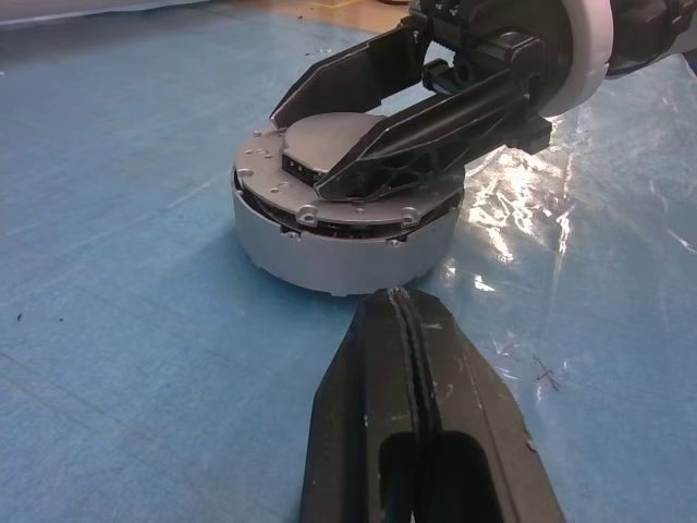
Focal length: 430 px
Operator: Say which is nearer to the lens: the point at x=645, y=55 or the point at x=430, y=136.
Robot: The point at x=430, y=136 is closest.
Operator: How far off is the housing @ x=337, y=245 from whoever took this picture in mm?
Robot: The housing @ x=337, y=245 sits about 142mm away.
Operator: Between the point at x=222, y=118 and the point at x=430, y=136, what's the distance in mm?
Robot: Estimated: 213mm.
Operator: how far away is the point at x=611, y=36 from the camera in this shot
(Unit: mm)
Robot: The point at x=611, y=36 sits about 144mm away.
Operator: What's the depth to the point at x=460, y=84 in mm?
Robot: I'd estimate 167mm.
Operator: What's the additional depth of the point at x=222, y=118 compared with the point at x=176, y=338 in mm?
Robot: By about 152mm.
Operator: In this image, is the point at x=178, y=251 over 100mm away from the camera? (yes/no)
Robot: Yes
